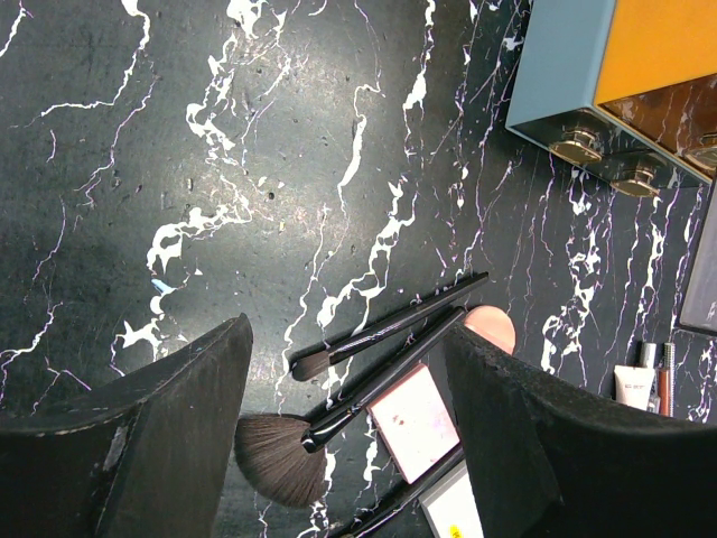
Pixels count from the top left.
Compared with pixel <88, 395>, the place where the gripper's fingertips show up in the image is higher.
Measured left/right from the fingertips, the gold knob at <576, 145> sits 162 millimetres right.
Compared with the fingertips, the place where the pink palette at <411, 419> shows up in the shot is lower.
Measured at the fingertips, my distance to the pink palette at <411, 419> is 192 millimetres.
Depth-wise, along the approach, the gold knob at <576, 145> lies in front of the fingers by 189 millimetres.
